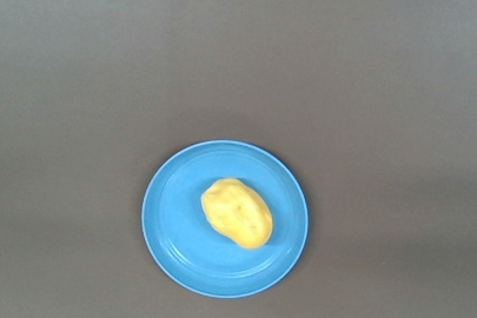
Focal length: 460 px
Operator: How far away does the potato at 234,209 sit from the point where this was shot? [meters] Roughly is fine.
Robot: 0.50 m.
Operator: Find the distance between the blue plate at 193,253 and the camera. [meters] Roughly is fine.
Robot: 0.57 m.
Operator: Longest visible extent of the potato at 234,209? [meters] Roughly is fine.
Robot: 0.09 m.
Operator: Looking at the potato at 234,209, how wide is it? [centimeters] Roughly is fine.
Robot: 6 cm.
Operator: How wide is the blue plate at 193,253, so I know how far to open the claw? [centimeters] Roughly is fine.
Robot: 20 cm.
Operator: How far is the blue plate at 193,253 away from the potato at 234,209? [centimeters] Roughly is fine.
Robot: 11 cm.
